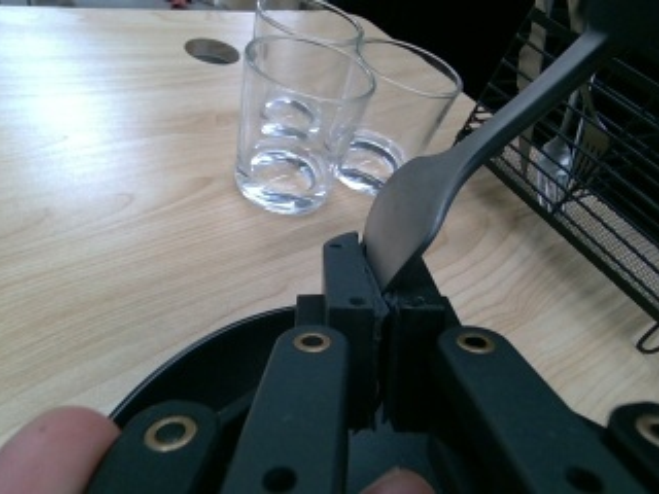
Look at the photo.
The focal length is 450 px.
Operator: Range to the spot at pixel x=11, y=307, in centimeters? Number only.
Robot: 19.4
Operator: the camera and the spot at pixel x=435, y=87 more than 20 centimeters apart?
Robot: yes
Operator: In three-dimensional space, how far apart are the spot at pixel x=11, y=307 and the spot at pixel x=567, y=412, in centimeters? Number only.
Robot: 21.8
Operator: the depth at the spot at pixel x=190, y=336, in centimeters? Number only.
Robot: 20.9
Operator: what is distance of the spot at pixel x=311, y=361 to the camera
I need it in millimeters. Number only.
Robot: 68
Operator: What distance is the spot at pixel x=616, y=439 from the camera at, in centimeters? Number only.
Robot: 5.5
